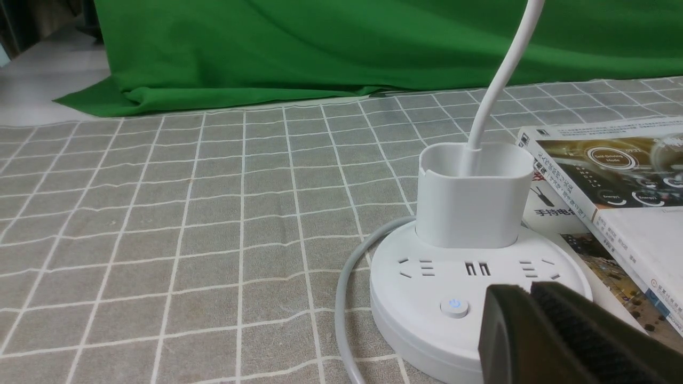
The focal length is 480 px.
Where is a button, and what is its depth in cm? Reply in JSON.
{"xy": [454, 305], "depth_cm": 27.0}
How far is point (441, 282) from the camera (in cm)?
28.9
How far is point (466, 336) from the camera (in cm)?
25.8
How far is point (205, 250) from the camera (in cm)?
36.4
